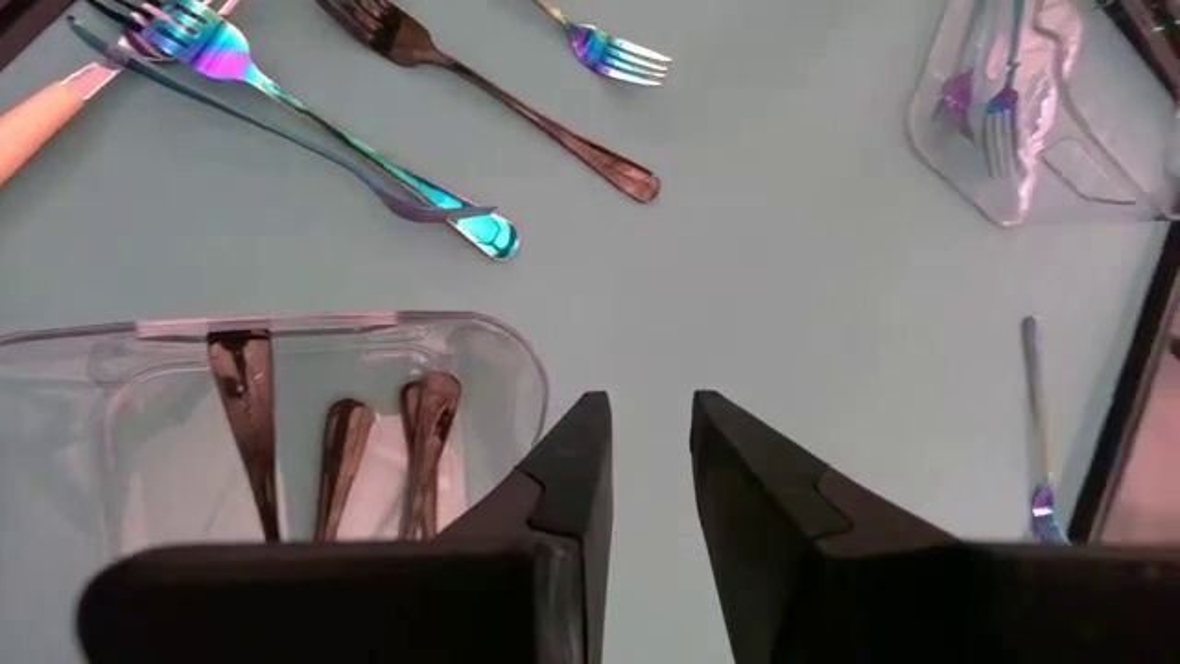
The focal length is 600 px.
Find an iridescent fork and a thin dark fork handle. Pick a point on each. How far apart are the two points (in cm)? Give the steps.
Iridescent fork: at (613, 56), depth ≈ 33.1 cm
Thin dark fork handle: at (624, 174), depth ≈ 33.7 cm
Gap across the image ≈ 6.4 cm
Depth gap = 33.7 − 33.1 = 0.6 cm
Straight-line distance = √(gap across the image² + depth gap²) = √(6.4² + 0.6²) = 6.4 cm
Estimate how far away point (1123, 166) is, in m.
0.544
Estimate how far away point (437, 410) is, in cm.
29.5
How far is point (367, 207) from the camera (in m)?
0.284
